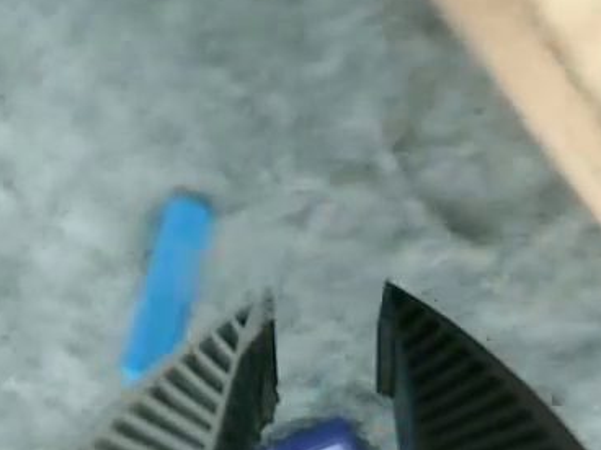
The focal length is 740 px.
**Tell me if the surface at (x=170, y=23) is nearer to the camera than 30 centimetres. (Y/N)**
Y

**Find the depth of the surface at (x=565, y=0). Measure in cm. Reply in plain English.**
About 12.8 centimetres from the camera.

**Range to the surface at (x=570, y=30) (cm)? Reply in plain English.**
The surface at (x=570, y=30) sits about 13.0 centimetres away.

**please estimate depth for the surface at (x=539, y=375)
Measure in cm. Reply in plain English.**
Around 16.7 centimetres.

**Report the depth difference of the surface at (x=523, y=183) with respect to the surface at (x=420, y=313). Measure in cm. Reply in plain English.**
The gap is 2.7 centimetres.

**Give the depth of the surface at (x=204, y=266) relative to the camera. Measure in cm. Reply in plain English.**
The depth is 15.5 centimetres.

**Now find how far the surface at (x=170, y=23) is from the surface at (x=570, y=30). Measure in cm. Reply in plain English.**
roughly 7.2 centimetres

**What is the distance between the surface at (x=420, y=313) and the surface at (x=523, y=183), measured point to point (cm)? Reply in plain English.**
Somewhere around 4.4 centimetres.

